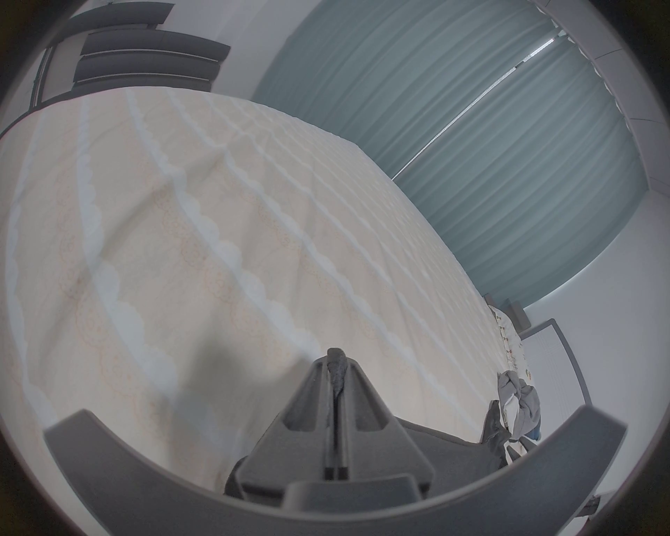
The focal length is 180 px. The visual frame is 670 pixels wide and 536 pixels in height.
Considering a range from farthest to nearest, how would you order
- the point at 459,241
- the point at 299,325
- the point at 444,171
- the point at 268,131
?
the point at 459,241
the point at 444,171
the point at 268,131
the point at 299,325

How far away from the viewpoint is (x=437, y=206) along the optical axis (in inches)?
48.10

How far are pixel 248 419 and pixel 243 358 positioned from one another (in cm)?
3.5

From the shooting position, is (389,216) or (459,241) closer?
(389,216)

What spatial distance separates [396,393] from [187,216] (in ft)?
0.772

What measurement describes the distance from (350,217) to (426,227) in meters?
0.666

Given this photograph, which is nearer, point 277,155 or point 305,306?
point 305,306

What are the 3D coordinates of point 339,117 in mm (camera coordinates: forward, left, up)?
(1202, -40, 1219)

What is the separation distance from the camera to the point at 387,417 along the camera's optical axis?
5.0 cm

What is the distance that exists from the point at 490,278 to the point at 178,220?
190.2 centimetres

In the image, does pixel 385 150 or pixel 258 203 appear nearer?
pixel 258 203

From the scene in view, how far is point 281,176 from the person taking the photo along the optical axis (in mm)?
224

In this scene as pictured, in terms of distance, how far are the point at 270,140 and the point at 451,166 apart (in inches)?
51.88

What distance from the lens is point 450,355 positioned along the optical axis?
0.844ft

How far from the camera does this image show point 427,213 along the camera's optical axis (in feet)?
4.196

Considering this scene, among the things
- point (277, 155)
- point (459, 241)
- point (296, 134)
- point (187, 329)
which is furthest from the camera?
point (459, 241)

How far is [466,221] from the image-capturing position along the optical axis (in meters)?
1.171

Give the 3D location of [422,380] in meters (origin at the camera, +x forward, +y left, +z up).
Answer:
(0.179, -0.104, -0.132)

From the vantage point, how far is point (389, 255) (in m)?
0.297

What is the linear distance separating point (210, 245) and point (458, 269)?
970mm

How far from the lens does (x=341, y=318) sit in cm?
15.7

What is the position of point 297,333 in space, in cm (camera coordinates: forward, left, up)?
(12.3, 2.6, -4.6)

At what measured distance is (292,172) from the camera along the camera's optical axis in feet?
0.815
